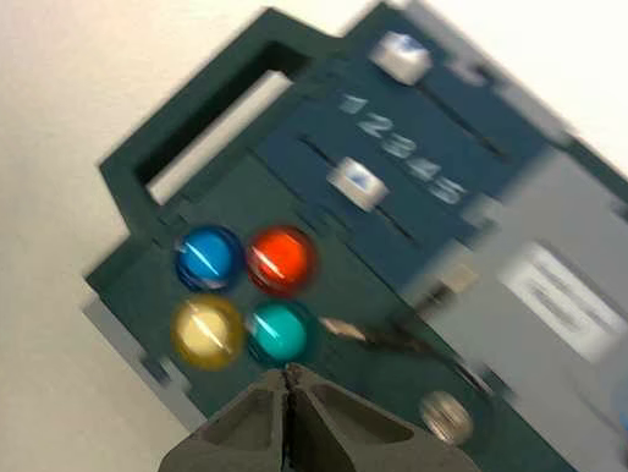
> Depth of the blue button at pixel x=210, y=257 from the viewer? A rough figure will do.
23 cm
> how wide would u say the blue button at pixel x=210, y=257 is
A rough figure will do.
3 cm
